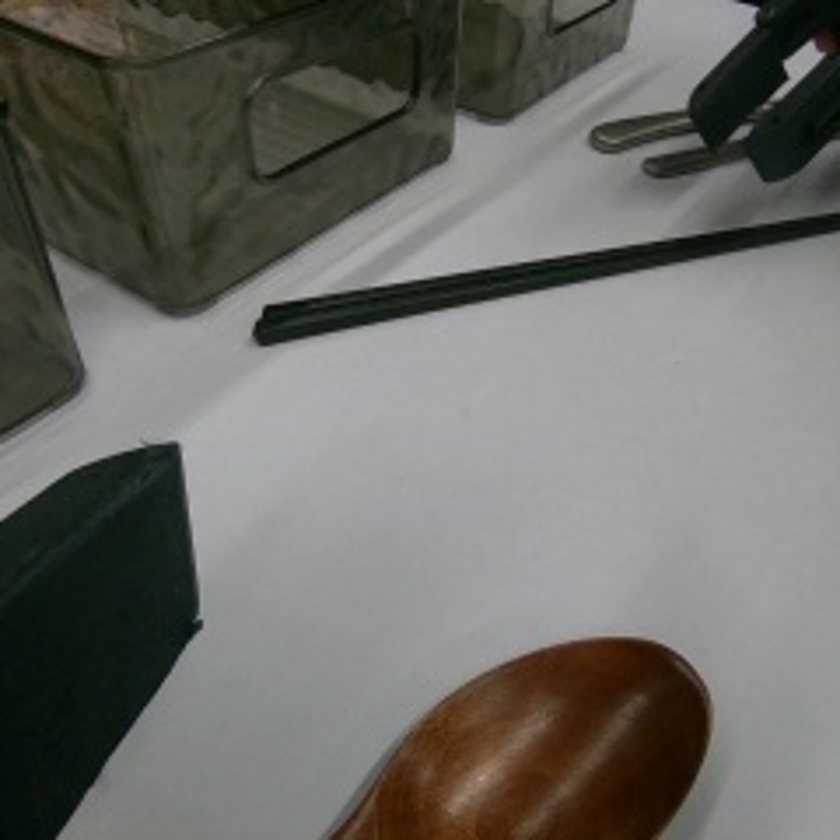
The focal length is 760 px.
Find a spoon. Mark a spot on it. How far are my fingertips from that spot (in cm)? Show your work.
Where the fingertips would meet: at (558, 471), depth ≈ 11.4 cm
Spoon: at (551, 754), depth ≈ 13.6 cm
Ahead = object depth − fingertip depth = 13.6 − 11.4 = 2.2 cm
Right of the fingertips ≈ 0.1 cm
Down from the fingertips ≈ 5.2 cm
Total distance = √(ahead² + right² + down²) = √(2.2² + 0.1² + 5.2²) = 5.6 cm
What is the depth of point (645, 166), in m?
0.330
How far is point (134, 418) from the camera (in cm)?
20.5
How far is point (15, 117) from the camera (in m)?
0.216
